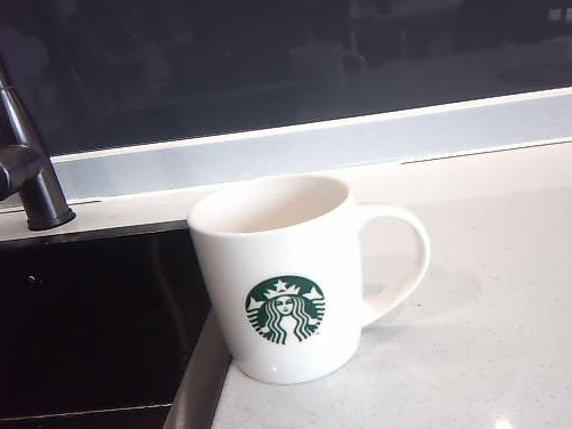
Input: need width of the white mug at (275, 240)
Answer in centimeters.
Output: Something like 11.9 centimeters.
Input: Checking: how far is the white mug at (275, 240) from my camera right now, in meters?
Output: Looks like 0.233 meters.
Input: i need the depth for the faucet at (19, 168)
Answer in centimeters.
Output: Roughly 50.7 centimeters.
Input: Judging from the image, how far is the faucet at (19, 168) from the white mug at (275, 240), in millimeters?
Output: roughly 395 millimeters
